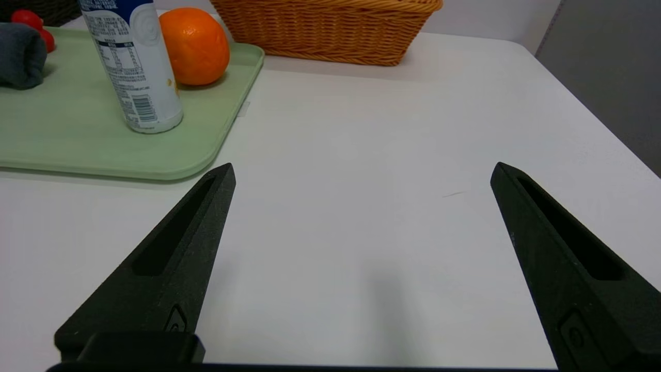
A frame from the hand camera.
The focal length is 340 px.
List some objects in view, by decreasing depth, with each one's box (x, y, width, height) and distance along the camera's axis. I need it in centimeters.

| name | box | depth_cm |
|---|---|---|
| brown wicker basket | [211, 0, 232, 66] | 40.8 |
| red tomato | [39, 29, 16, 24] | 40.2 |
| red tomato | [11, 9, 32, 21] | 38.9 |
| gray cloth | [0, 23, 47, 66] | 33.1 |
| orange fruit | [159, 8, 71, 77] | 32.7 |
| green tray | [0, 28, 264, 152] | 30.8 |
| white blue can | [78, 0, 105, 133] | 24.2 |

